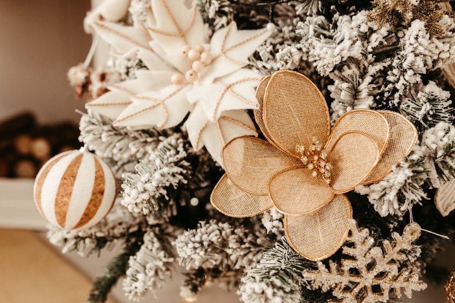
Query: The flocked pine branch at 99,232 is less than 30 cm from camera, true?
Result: No.
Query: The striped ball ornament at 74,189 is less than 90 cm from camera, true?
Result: Yes.
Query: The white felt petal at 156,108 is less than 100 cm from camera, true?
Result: Yes.
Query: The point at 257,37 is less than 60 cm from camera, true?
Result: Yes.
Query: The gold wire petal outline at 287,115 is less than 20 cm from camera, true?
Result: No.
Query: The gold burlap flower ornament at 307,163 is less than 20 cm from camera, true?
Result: No.
